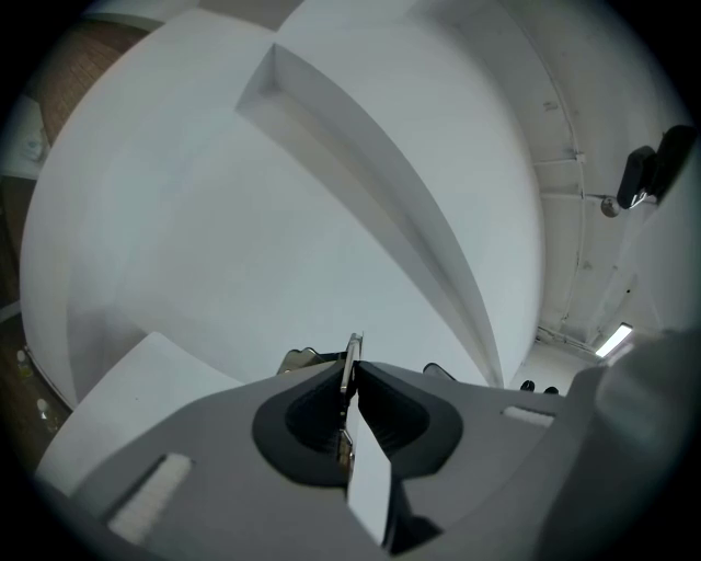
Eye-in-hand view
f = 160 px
### how far away is the surface at (463, 210) from the camera in this shot
43.4 cm.

### How far back from the lens is the surface at (482, 333)?
83.8 cm.

### Measure how far the surface at (417, 193) and the surface at (494, 361) are from each other.
149.1 cm.

### In the actual world, the surface at (463, 210) is how far from the surface at (482, 333)?
82.4 cm.

